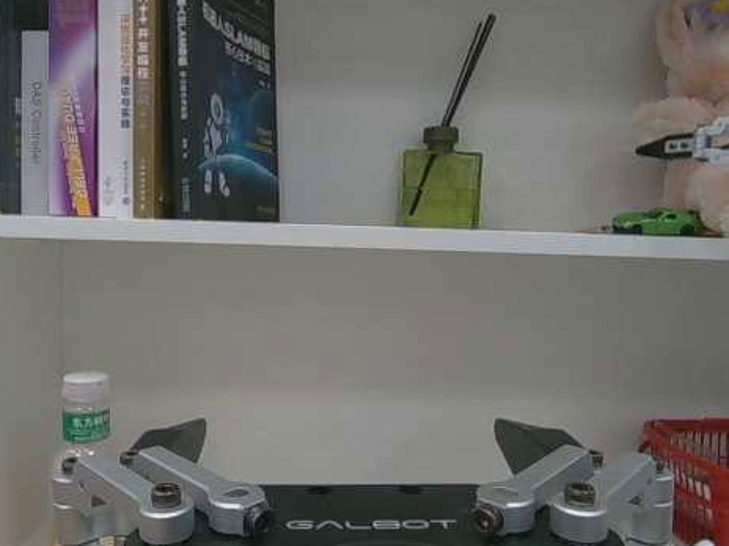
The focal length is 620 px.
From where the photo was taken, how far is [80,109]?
21.35 inches

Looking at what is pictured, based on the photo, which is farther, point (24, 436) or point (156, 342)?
point (156, 342)

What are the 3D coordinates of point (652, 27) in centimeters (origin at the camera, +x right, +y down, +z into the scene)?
(34.2, -29.2, 76.5)

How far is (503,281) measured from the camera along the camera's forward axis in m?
0.77

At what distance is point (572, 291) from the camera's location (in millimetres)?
783

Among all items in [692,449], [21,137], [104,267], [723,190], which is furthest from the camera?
[692,449]

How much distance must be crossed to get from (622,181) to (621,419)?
300 millimetres

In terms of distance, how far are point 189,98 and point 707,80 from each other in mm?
549

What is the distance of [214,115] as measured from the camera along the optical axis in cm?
57.9

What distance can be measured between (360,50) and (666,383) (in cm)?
56.3

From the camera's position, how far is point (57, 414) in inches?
27.89

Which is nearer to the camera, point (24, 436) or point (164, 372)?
point (24, 436)

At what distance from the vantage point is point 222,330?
0.74m

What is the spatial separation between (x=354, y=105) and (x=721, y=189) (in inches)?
15.38

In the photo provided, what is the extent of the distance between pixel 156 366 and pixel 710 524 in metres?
0.64

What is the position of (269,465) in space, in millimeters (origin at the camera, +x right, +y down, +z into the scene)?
(-120, 242, 761)

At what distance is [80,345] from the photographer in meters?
0.72

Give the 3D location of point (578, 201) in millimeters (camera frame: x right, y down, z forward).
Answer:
(260, -87, 776)

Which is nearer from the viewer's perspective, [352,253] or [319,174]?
[352,253]

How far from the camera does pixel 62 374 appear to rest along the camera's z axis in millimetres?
680

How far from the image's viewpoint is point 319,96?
73.0cm

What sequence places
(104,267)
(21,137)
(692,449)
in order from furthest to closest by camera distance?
(692,449), (104,267), (21,137)

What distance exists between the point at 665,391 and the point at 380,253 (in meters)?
0.41
